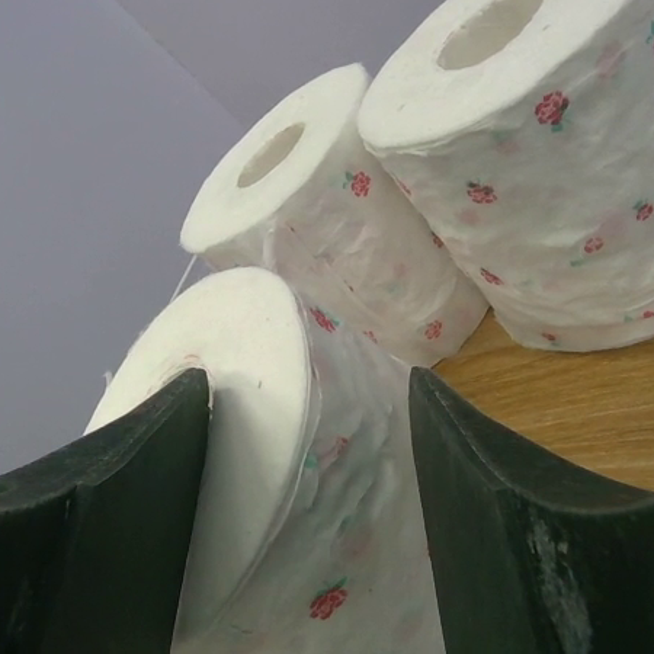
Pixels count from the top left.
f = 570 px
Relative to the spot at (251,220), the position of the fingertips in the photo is lower.
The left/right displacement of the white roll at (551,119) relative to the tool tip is 7 cm to the right.
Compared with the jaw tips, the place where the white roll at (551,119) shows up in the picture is higher.
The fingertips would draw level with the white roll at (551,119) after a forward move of 6 cm.
